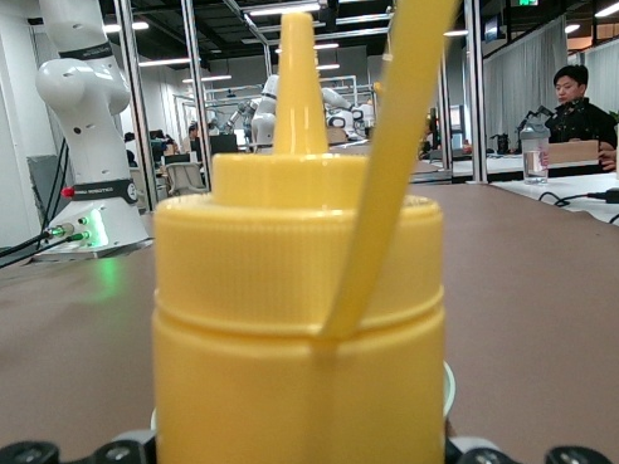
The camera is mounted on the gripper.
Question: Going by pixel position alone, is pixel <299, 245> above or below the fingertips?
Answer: Above

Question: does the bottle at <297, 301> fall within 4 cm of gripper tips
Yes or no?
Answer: No

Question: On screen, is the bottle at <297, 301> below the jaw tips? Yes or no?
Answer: No

